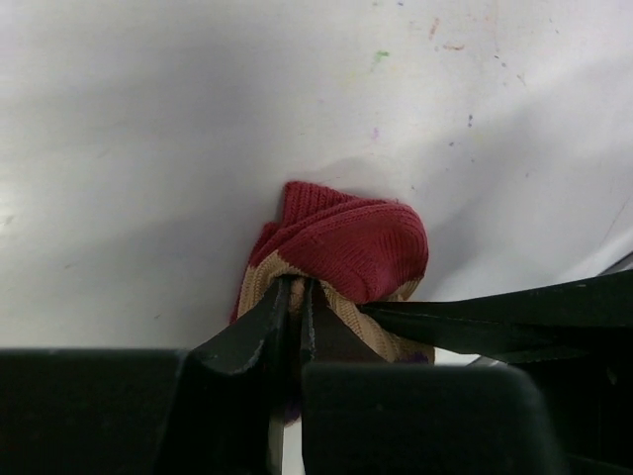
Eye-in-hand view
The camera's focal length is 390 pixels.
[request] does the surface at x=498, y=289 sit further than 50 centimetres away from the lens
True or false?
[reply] false
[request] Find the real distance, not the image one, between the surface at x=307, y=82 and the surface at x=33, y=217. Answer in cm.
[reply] roughly 9.8 centimetres
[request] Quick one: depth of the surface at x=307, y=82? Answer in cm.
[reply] 14.1 centimetres, roughly.
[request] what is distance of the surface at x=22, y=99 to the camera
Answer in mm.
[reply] I'd say 99 millimetres.
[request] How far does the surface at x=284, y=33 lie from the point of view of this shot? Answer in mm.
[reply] Close to 130 millimetres.
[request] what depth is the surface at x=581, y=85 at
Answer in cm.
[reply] It's roughly 24.2 centimetres from the lens.
